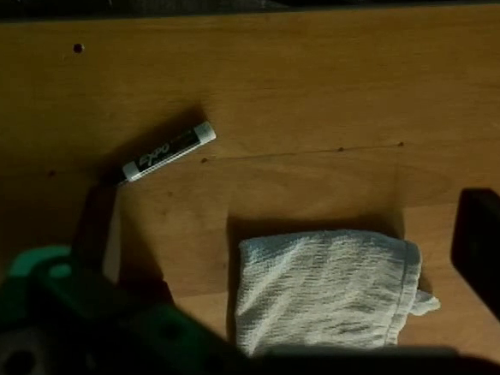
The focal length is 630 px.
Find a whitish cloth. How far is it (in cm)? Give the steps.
Position in the image: (329, 293)
Edge pixels: (238, 295), (417, 286)
Apparent size = sqrt((417 - 238)**2 + (295 - 286)**2) = 179 px
Physical size ~ 19.3 cm
Depth = focal length * physical size / apparent size = 630 * 19.3 / 179 = 67.9 cm
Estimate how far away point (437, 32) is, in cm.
62.2
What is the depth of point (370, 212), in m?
0.675
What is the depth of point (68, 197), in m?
0.598
